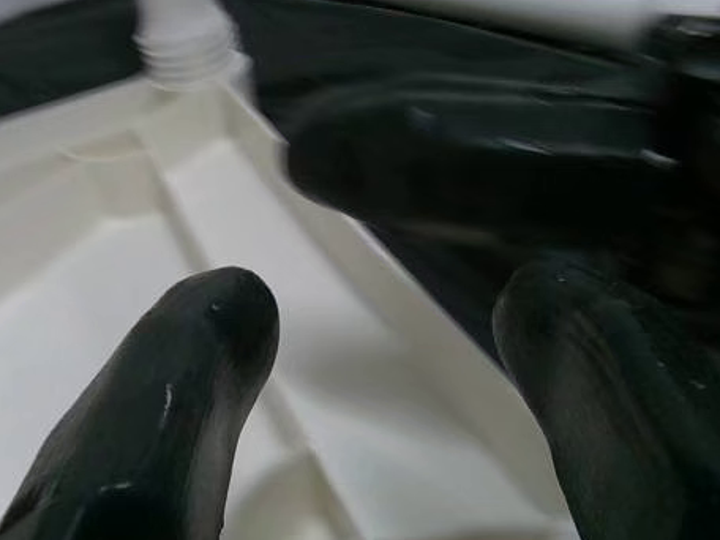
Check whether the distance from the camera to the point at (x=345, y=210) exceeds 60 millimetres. Yes
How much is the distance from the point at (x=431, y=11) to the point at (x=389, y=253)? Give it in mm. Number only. 259
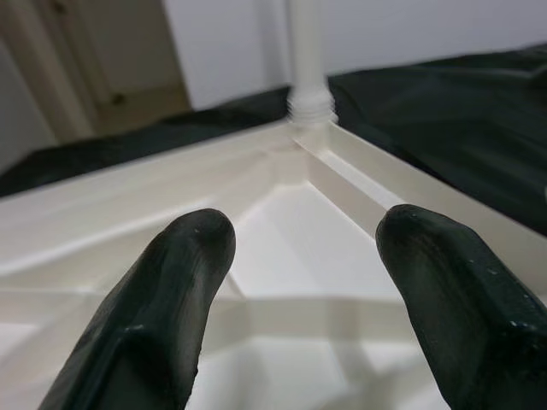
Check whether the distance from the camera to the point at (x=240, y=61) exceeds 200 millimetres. Yes
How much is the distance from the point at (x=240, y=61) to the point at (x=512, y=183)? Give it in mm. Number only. 385
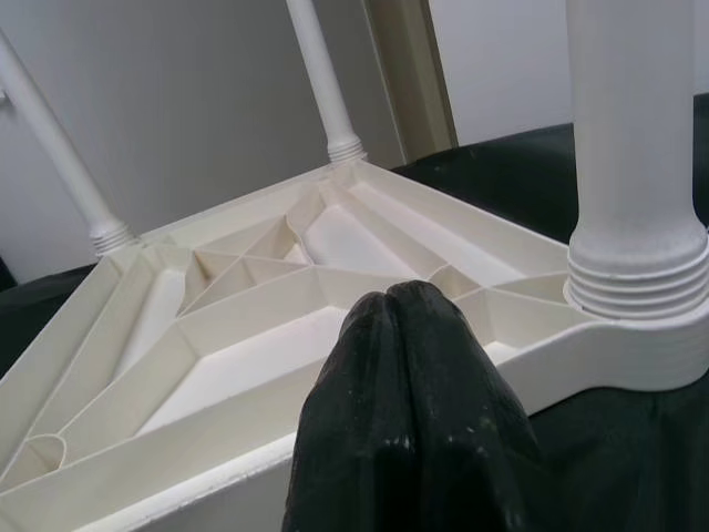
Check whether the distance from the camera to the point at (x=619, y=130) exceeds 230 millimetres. No
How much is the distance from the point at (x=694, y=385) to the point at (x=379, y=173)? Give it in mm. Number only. 317
